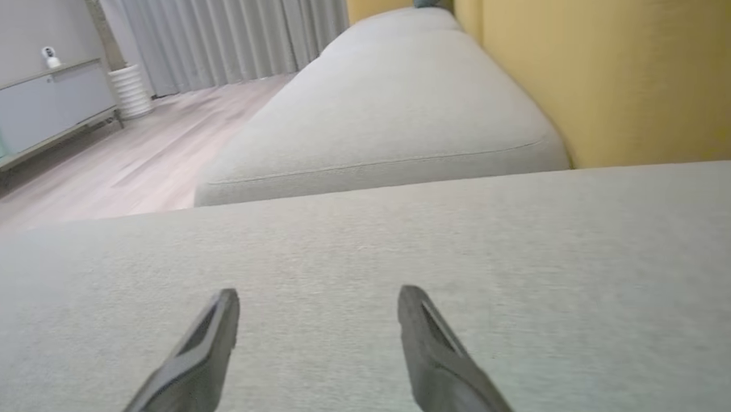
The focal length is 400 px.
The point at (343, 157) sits 22.9 inches from the camera.
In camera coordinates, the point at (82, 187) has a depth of 70.8 inches.
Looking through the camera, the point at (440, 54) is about 40.2 inches away.
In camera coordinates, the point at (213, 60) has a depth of 145.7 inches.
